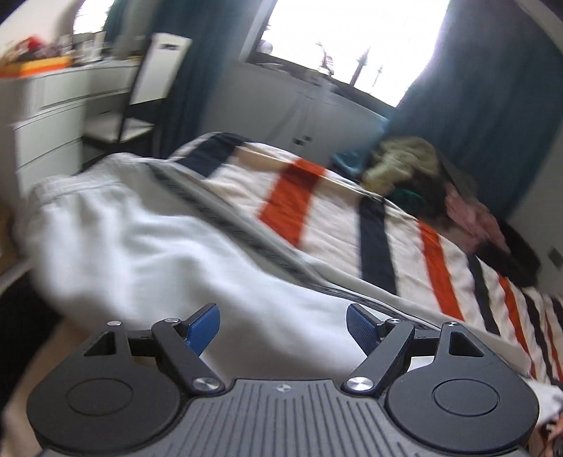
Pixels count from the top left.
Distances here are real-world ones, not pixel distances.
Q: How far is point (219,31) away from point (466,99)? Tell me briefly.
A: They're about 1.73 m apart.
Q: What's the z-distance of point (149,261) from the camera? Tell me briefly.
A: It's 0.23 m away.
Q: Distance from camera to point (466,99): does it exceed 3.1 m?
A: No
Q: Let me check the distance from point (149,261) to point (395,57). Tell me briefly.
A: I'd say 2.03 m.
